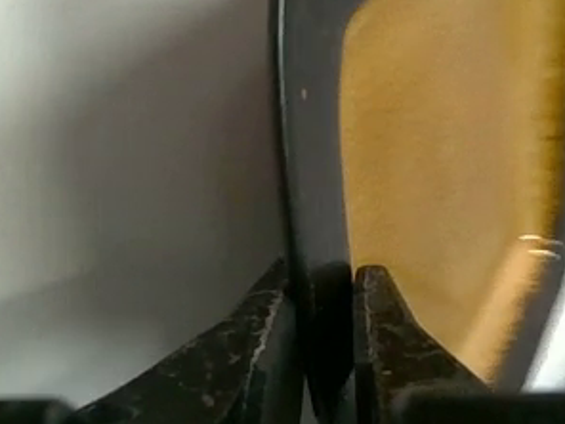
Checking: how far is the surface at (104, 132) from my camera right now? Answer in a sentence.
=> By my estimate, the surface at (104, 132) is 0.157 metres from the camera.
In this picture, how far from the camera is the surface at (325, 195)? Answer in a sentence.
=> The distance between the lens and the surface at (325, 195) is 0.129 metres.
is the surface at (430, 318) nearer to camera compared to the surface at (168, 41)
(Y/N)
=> N
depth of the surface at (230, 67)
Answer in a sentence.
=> Measured from the camera, the surface at (230, 67) is 0.178 metres away.
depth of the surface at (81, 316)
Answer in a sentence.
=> The camera's distance to the surface at (81, 316) comes out to 0.161 metres.
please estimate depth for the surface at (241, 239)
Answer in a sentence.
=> The camera sees the surface at (241, 239) at a depth of 0.190 metres.
